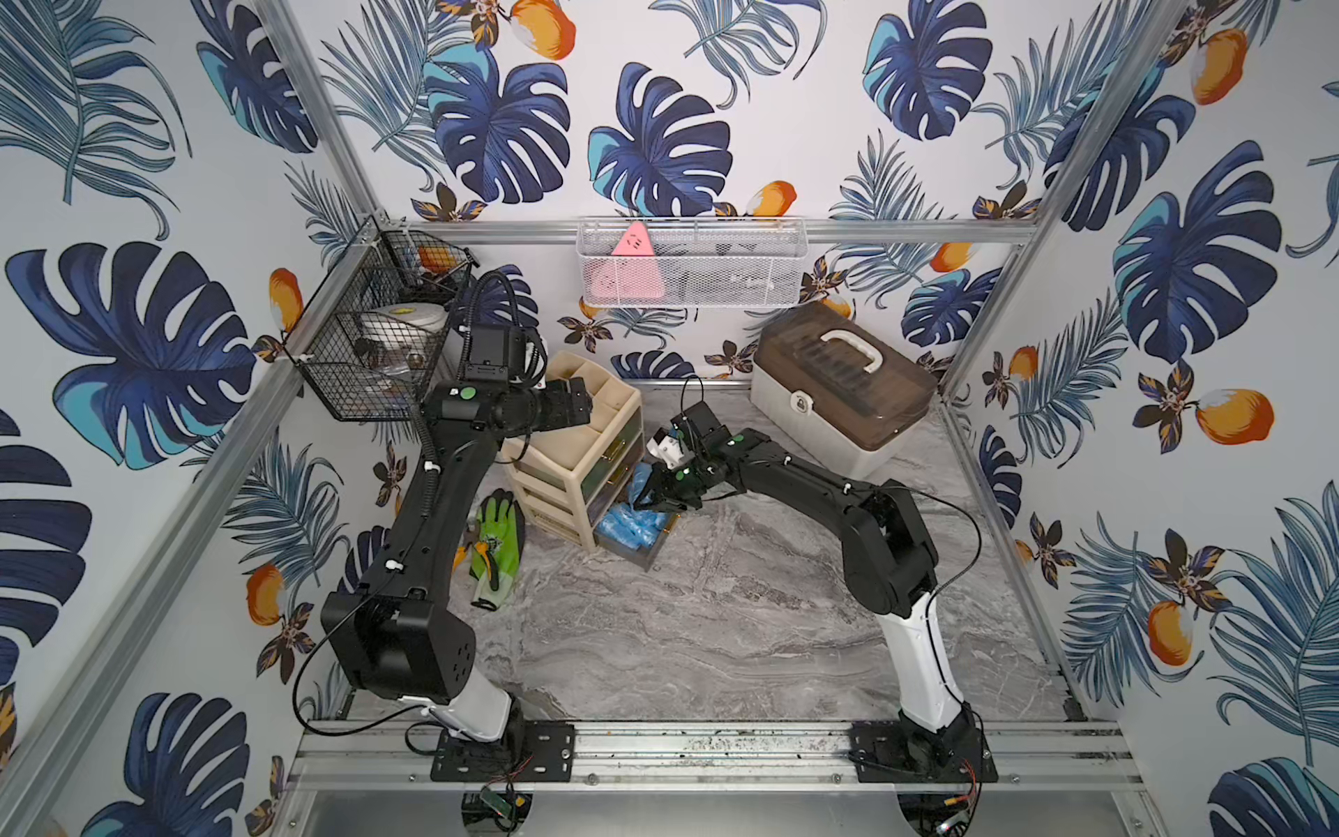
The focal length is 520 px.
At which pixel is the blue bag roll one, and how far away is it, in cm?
(609, 526), 95.0 cm
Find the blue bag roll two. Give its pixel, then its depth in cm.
(644, 535), 94.1 cm
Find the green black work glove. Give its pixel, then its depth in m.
(501, 533), 0.976 m
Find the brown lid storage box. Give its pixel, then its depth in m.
(852, 397), 0.936 m
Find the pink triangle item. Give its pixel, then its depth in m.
(633, 262), 0.943 m
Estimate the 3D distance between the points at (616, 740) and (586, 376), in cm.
57.5
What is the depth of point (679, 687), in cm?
82.3
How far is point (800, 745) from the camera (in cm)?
77.1
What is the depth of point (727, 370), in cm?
127.1
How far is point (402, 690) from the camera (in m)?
0.462
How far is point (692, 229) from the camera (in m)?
0.931
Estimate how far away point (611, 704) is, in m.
0.809
